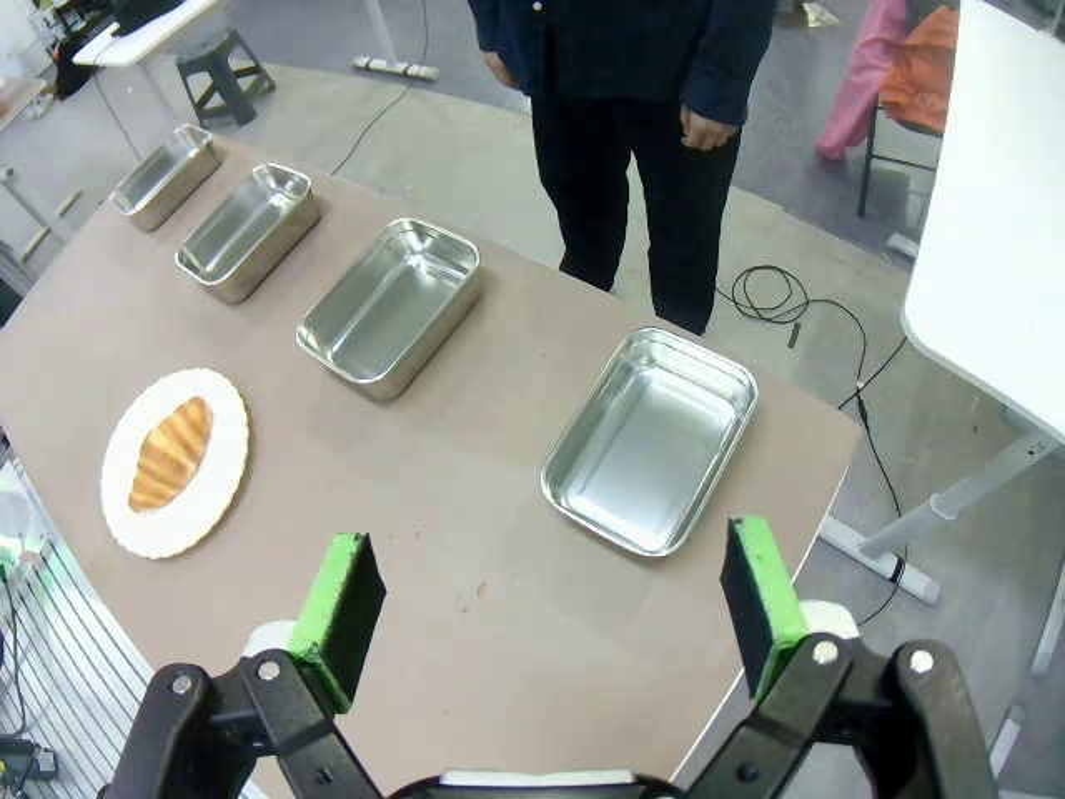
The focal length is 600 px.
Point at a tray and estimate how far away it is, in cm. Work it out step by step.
Pixel: (634, 470)
Edge pixels: (583, 403), (719, 476)
Size in the image = sqrt((719 - 583)^2 + (476 - 403)^2) = 154 px
Physical size ≈ 13.2 cm
Depth = focal length * physical size / size in the image = 600 * 13.2 / 154 = 51.4 cm
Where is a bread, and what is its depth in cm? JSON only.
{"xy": [172, 450], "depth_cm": 55.4}
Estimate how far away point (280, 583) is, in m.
0.52
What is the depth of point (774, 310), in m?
1.58
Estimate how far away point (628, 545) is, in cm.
47.4
